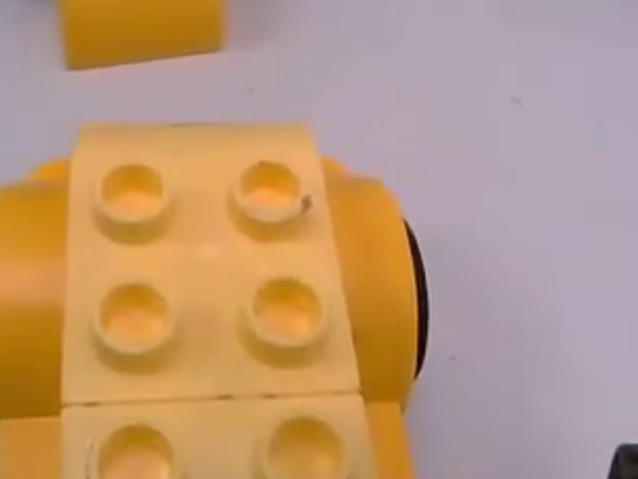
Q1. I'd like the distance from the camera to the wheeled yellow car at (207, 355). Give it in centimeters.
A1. 8.8 cm

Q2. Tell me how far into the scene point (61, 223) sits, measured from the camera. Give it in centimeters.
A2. 9.8 cm

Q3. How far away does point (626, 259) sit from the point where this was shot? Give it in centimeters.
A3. 15.5 cm

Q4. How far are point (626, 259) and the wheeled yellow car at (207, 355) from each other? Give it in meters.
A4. 0.095 m

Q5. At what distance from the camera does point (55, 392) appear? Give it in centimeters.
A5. 9.6 cm

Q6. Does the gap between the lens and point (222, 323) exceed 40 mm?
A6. yes

